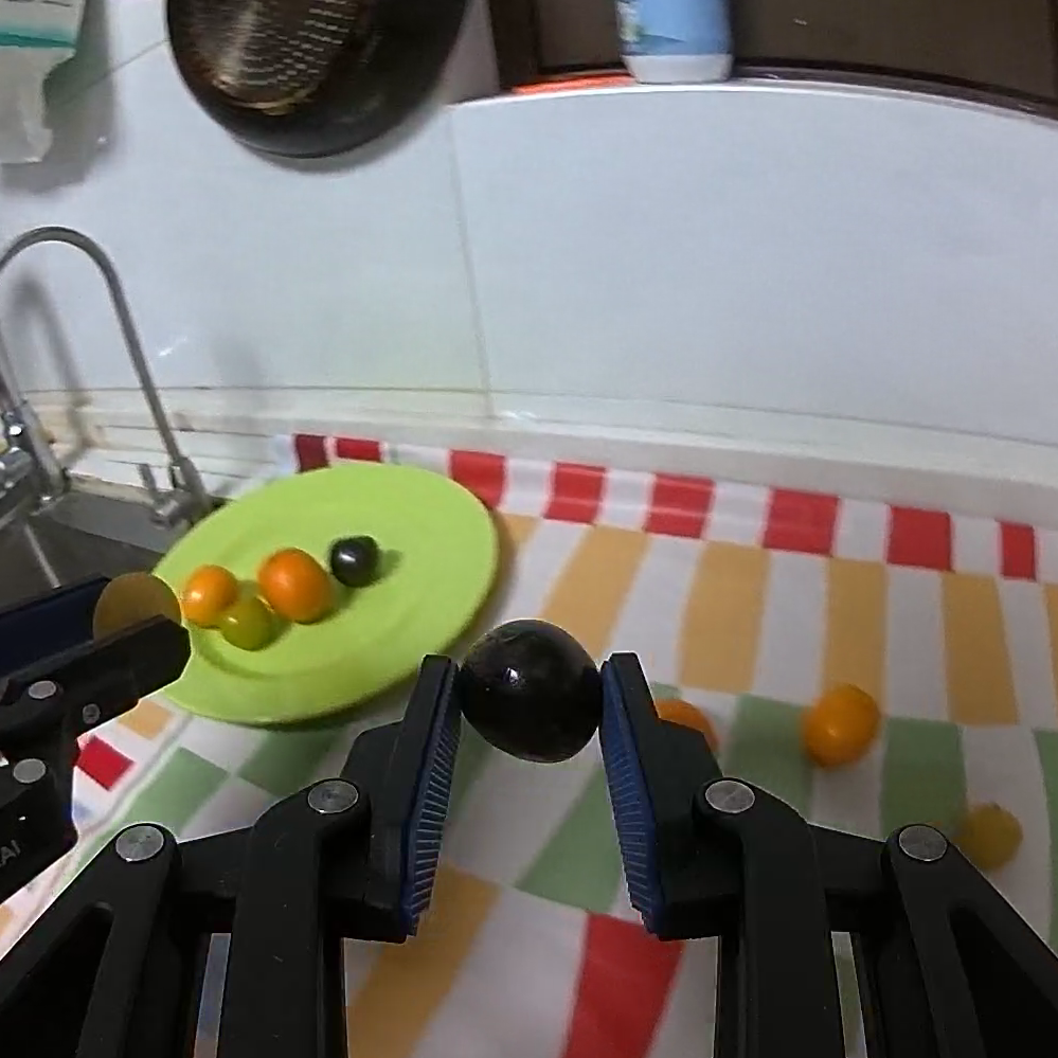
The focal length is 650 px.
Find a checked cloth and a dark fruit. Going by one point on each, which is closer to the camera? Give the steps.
Checked cloth: at (891, 670), depth: about 26.9 cm
Dark fruit: at (533, 688), depth: about 11.0 cm
Depths: 11.0 < 26.9
Closer to the camera: dark fruit
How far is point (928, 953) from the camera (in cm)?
4.3
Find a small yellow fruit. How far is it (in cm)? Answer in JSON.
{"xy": [988, 831], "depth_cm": 17.2}
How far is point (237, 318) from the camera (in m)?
0.460
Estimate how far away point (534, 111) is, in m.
0.308
